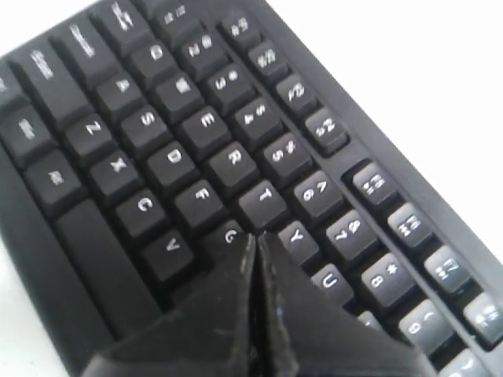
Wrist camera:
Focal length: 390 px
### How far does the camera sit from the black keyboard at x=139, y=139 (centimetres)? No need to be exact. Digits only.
15

